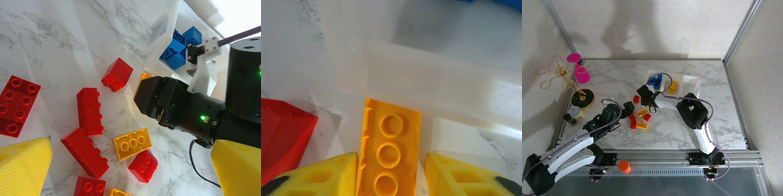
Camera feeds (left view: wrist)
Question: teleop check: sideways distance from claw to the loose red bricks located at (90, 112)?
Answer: left: 5.4 cm

